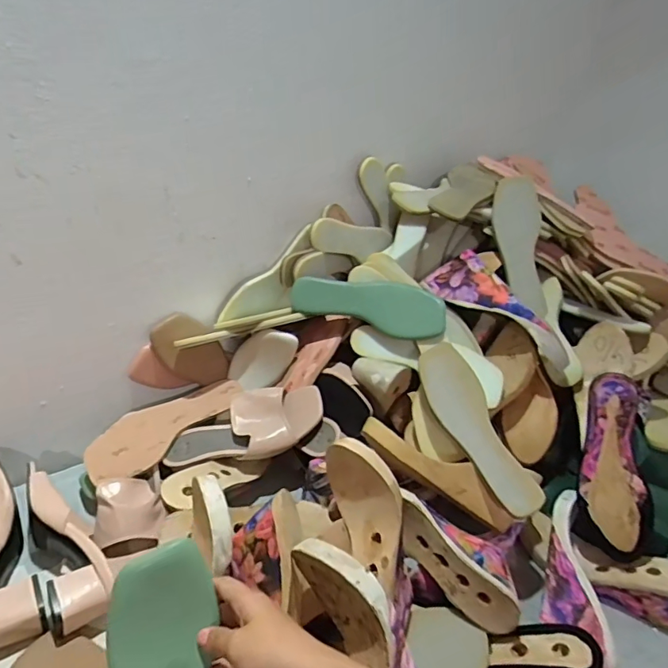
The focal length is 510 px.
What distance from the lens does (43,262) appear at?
608 millimetres

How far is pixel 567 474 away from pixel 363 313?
1.354 feet

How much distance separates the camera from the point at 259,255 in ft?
2.642

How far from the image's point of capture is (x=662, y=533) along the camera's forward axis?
2.271 ft

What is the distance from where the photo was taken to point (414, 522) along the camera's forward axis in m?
0.610

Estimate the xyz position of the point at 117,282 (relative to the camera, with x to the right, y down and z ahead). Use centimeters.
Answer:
(-29.3, -6.9, 68.5)

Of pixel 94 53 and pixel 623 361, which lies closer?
pixel 94 53

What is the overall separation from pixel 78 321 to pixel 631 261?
0.940 m

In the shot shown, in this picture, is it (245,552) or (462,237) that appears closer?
(245,552)

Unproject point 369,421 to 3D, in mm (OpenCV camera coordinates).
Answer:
(47, 116, 675)

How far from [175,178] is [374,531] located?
0.503 m

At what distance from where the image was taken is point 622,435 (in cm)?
66.0

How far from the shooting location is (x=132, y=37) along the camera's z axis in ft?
1.856

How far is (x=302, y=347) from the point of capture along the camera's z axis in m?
0.820

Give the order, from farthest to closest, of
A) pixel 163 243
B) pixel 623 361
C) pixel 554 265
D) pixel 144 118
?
pixel 554 265 → pixel 623 361 → pixel 163 243 → pixel 144 118

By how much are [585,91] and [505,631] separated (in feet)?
3.327

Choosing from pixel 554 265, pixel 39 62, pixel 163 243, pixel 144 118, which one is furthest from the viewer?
pixel 554 265

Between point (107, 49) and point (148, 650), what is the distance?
590 mm

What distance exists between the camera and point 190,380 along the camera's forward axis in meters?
0.794

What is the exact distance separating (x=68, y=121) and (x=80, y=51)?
0.242 ft

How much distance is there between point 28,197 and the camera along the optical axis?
567 mm

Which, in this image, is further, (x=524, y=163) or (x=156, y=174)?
(x=524, y=163)

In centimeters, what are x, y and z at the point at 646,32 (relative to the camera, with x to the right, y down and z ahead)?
(55.3, -53.4, 89.9)
